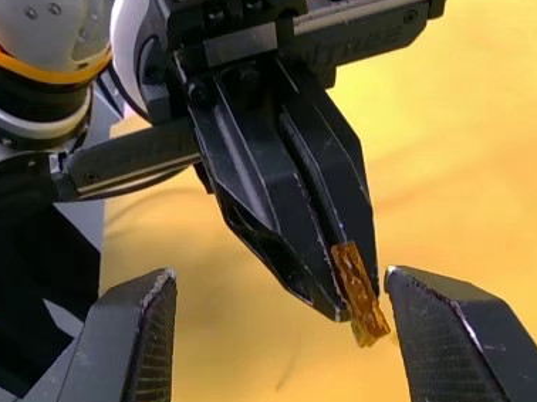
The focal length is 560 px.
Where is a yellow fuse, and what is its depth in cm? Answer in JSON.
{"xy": [367, 318], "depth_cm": 10.1}
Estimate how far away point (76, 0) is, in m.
0.221
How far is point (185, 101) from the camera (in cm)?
15.6
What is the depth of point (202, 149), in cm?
14.3
